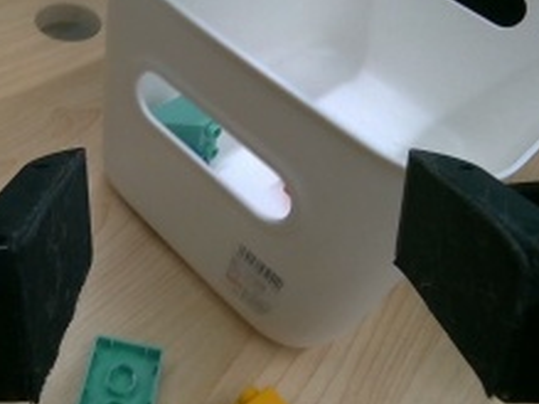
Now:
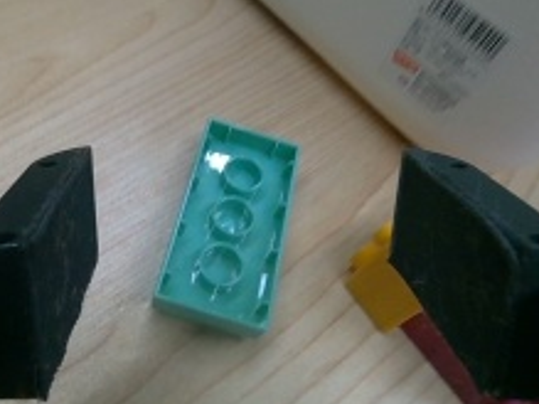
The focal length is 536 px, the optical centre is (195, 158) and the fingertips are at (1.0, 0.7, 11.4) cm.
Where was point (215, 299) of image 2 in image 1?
out of view
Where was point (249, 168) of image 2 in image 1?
[126, 371]
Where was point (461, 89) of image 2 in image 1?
[268, 304]
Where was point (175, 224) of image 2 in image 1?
out of view
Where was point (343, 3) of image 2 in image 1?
[190, 235]
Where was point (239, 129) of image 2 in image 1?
[119, 340]
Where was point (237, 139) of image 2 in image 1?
[119, 346]
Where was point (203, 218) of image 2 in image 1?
out of view
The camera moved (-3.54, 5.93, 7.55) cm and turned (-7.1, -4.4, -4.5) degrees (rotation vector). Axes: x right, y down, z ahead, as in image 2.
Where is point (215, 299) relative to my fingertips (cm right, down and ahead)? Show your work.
Same point in image 1: out of view, so can't triangulate
Estimated depth ≈ 14.8 cm
Right of the camera = (x - centre x) × depth / focal length = (215 - 195) × 14.8 / 536 = 0.6 cm
Down from the camera = (y - centre y) × depth / focal length = (299 - 158) × 14.8 / 536 = 3.9 cm
Offset = (right, down, depth) - fingertips = (0.6, 3.9, 14.8) - (1.0, 0.7, 11.4) = (-0.4, 3.2, 3.4) cm
Between the fingers? no
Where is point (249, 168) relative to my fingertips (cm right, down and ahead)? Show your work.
Same point in image 1: (126, 371)
Lens distortion: small
With the camera's turn undone = (126, 371) rotated by (7.1, 4.4, 4.5) degrees = (156, 292)
Shift in y = 292 - 168 = 124 px
Pixels from centre = 292 - 158 = 134 px
Depth = (focal length × move down - pixels from centre × move ahead) / shift = (536 × 5.93 - 134 × 7.55) / 124 = (3178.48 - 1011.7) / 124 = 2166.78 / 124 = 17.5 cm
Right of the camera = (x - centre x) × depth / focal length = (249 - 195) × 17.5 / 536 = 1.8 cm
Down from the camera = (y - centre y) × depth / focal length = (168 - 158) × 17.5 / 536 = 0.3 cm
Offset = (right, down, depth) - fingertips = (1.8, 0.3, 17.5) - (1.0, 0.7, 11.4) = (0.8, -0.4, 6.1) cm
Between the fingers? no
